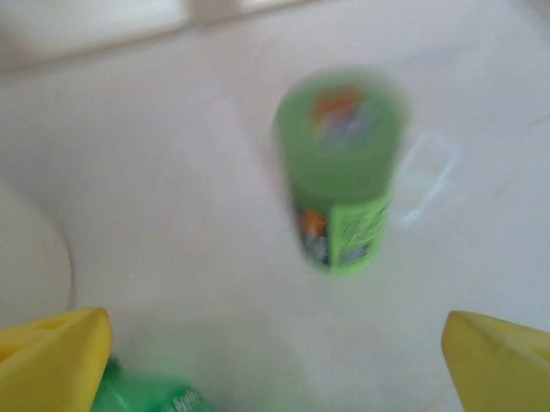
- Which is further into the scene, the spot at (79, 39) or the small green-topped cylinder at (339, 172)?
- The spot at (79, 39) sits farther back.
- What depth would a depth sensor at the camera report for the crinkly green plastic bottle at (142, 397) (inches)?
- Roughly 5.5 inches from the viewpoint.
- Which is closer to the camera if you compare the spot at (131, 186) and the spot at (60, 260)?
- Looks like the spot at (60, 260).
